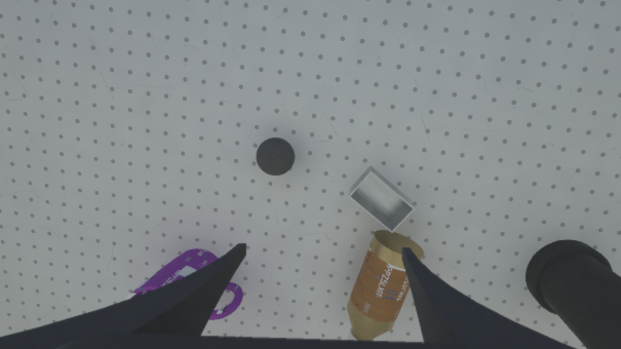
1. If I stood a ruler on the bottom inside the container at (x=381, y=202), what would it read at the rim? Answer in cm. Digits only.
3.1
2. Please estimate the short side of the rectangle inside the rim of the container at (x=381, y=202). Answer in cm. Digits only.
3.5
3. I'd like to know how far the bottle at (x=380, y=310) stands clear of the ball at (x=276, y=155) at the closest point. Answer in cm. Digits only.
12.0
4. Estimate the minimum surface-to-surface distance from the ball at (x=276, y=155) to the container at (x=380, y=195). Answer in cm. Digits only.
7.1
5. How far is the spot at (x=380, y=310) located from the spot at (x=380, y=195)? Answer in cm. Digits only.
12.7
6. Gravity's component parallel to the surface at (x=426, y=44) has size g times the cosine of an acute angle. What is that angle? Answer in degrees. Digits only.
90
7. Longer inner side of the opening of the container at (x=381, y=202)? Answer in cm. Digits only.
6.1
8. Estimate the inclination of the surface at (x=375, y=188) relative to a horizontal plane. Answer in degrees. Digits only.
0
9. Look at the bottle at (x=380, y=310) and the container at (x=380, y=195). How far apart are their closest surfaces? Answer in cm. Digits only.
0.9
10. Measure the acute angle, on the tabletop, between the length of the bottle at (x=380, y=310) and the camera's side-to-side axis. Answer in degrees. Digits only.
73
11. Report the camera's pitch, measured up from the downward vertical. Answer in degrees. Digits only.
16
